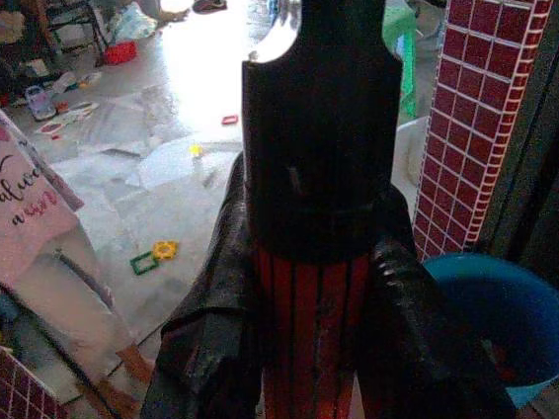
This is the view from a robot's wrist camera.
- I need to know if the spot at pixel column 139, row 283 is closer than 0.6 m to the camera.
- No.
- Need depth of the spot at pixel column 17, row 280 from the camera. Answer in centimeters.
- About 58.5 cm.
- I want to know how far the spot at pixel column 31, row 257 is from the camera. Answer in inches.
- It's about 23.1 in away.
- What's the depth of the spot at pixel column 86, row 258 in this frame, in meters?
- Approximately 0.707 m.
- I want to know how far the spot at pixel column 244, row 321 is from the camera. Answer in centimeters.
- 6.0 cm from the camera.
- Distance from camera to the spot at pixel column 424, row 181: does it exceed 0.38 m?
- Yes.
